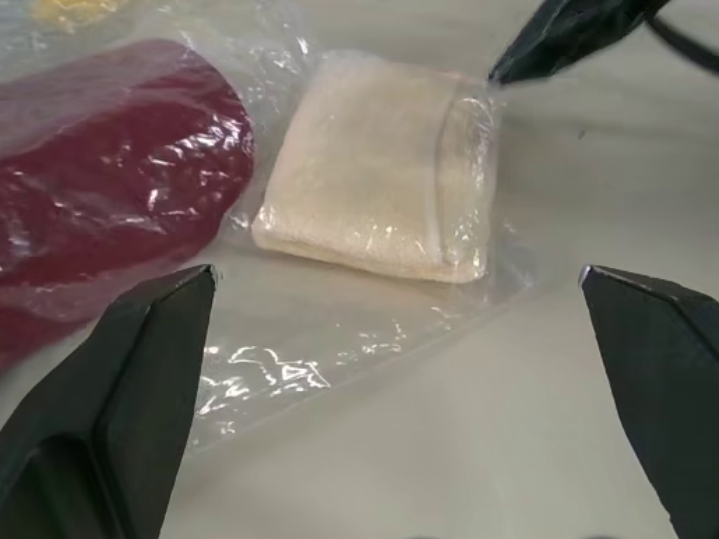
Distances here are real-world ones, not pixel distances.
| d(the point at x=387, y=232, the point at x=110, y=222) | 9 cm |
| d(the cap seen at x=63, y=203, the point at x=313, y=187) | 9 cm |
| d(the point at x=242, y=109, the point at x=270, y=162) | 2 cm |
| d(the point at x=479, y=289, the point at x=231, y=489) | 10 cm |
